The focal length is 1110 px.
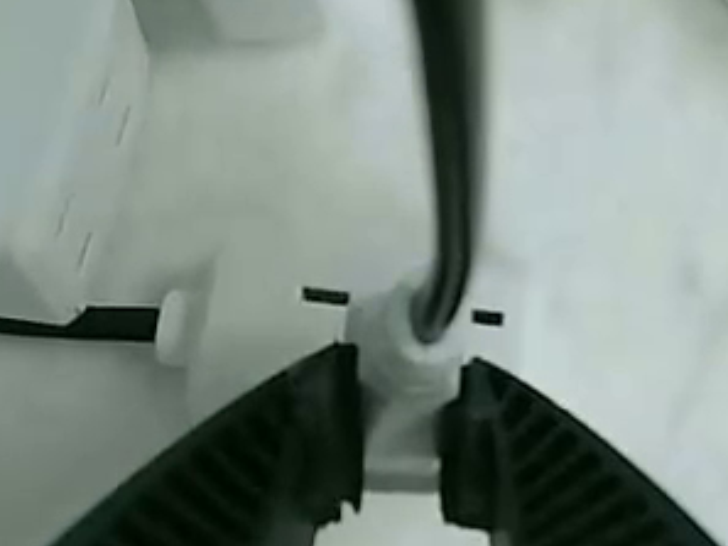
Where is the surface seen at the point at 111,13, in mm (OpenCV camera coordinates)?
(-37, -38, 164)

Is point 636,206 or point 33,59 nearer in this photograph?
point 33,59

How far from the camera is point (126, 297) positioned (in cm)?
19.0

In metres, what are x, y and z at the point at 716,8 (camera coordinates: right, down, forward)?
(0.063, -0.047, 0.194)

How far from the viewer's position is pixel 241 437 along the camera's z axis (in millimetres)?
119

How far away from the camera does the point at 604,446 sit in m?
0.116

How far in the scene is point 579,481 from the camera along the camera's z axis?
111 millimetres

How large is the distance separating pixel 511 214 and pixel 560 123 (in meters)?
0.019

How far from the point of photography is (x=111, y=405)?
0.186 metres

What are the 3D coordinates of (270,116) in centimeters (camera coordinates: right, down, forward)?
(-1.6, -2.8, 19.6)

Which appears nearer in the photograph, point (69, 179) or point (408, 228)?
point (69, 179)

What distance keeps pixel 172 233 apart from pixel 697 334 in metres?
0.090

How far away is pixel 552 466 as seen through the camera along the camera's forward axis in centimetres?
11.4

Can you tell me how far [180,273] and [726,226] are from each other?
0.093 metres

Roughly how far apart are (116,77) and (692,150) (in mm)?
96

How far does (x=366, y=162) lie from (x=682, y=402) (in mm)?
67

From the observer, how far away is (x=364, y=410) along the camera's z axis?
135 mm

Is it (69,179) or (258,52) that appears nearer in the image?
(69,179)

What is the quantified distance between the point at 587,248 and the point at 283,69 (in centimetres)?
6.2

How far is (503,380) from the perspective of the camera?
5.21 inches

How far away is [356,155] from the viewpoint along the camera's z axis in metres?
0.193
